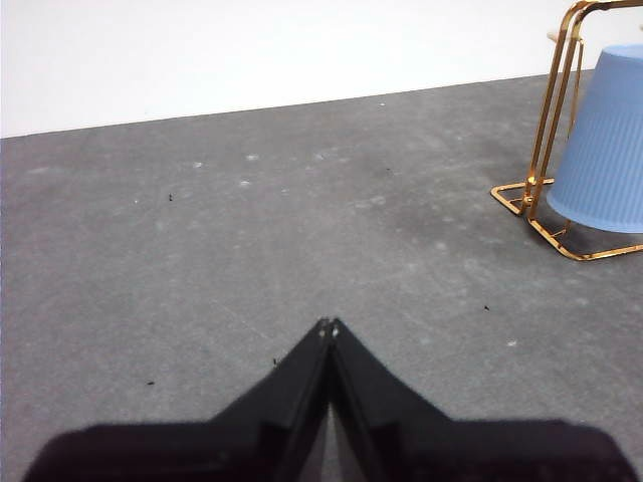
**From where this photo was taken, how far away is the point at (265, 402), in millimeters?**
Depth: 84 mm.

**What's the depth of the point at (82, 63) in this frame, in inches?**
About 24 in from the camera.

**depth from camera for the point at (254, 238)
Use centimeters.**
Around 39 cm.

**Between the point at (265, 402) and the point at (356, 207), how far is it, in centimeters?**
roughly 35 cm

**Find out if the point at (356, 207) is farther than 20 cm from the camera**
Yes.

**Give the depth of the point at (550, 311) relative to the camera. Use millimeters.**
It's about 304 mm away.

